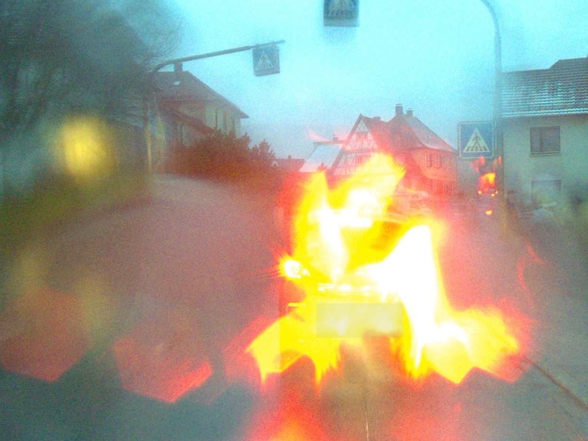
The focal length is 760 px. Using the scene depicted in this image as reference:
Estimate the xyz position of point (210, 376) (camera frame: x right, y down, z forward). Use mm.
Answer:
(-754, 1354, 7046)

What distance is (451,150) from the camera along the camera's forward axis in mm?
16896

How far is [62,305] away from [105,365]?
494cm

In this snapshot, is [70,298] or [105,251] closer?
[70,298]

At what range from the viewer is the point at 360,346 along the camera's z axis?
7090 millimetres

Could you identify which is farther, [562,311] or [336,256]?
[562,311]

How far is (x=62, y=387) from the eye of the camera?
6780 mm

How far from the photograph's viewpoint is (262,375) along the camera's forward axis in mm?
7253

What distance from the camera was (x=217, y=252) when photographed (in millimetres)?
24204

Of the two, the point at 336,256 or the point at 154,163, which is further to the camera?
the point at 154,163

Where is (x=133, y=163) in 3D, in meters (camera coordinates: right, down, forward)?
(-5.33, -1.81, 25.82)

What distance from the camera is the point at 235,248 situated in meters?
28.0

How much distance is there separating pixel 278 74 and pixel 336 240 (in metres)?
17.5

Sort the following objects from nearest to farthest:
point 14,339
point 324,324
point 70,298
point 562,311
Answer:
point 324,324 < point 14,339 < point 562,311 < point 70,298

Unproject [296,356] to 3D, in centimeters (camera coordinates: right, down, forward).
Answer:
(2, 122, 724)

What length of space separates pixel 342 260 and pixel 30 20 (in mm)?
12478

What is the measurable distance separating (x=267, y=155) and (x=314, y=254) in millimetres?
29307

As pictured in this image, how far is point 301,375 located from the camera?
23.6 ft

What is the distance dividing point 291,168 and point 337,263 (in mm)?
32561

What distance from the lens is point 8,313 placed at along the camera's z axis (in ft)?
34.8

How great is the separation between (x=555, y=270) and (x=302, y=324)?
1080 centimetres

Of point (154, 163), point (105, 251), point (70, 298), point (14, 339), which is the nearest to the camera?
point (14, 339)

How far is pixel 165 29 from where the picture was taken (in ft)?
54.6
